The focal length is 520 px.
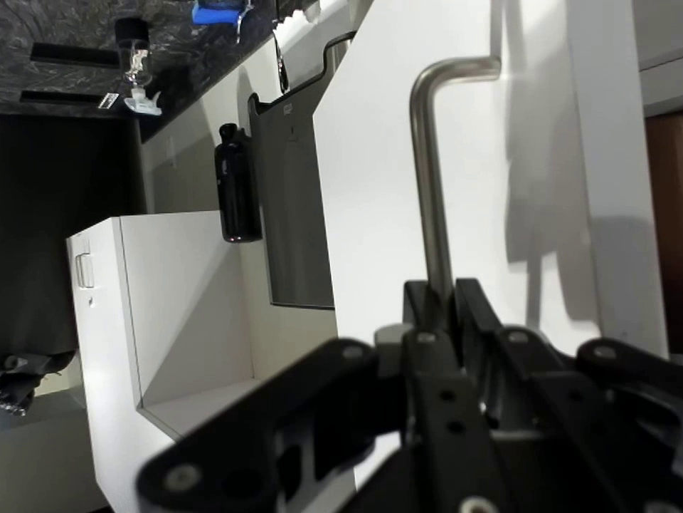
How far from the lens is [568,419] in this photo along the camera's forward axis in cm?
9.1

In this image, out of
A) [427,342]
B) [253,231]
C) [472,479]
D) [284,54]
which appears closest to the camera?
[472,479]

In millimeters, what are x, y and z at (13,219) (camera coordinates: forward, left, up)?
(1823, 1137, 127)

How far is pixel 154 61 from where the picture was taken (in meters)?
1.507

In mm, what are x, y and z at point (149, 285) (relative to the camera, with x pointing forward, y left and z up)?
(1308, 479, -72)

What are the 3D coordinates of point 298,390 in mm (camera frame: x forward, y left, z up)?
(106, 9, -27)

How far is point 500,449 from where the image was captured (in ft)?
0.301

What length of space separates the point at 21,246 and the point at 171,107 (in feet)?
2.330

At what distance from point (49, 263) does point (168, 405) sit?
2.998 ft

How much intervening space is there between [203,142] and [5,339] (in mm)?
957

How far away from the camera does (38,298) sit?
1838 mm

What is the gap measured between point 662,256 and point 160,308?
3.916 ft

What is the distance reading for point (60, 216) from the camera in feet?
6.242

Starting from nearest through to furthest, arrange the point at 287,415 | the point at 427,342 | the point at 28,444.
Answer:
the point at 287,415, the point at 427,342, the point at 28,444

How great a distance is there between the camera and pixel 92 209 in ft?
6.440

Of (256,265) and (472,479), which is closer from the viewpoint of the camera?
(472,479)

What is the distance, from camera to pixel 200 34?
135.7cm

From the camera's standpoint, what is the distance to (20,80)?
59.30 inches

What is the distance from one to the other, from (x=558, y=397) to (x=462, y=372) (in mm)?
19

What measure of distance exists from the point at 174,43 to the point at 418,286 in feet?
4.730

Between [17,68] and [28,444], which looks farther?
[28,444]

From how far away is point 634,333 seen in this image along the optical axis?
17.5 cm

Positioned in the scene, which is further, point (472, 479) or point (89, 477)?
point (89, 477)
